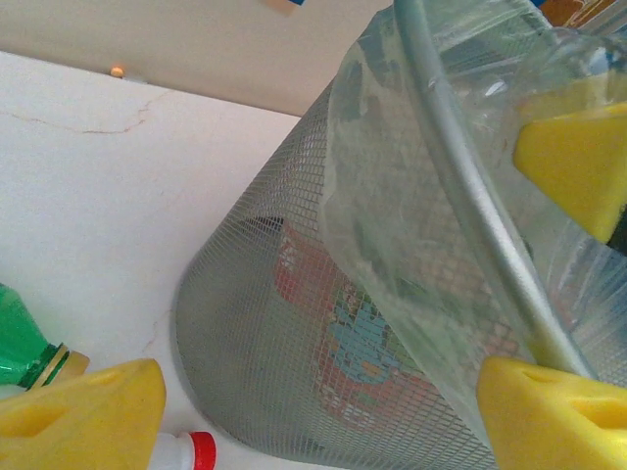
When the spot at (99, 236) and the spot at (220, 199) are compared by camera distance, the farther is the spot at (220, 199).
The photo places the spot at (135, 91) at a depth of thirty-seven centimetres.
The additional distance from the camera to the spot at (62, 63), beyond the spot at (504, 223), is twenty-seven centimetres.
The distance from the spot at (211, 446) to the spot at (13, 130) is twenty-eight centimetres.
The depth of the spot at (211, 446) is twenty-six centimetres.
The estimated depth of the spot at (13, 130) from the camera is thirty centimetres.
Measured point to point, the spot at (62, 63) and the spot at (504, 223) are forty-two centimetres apart.
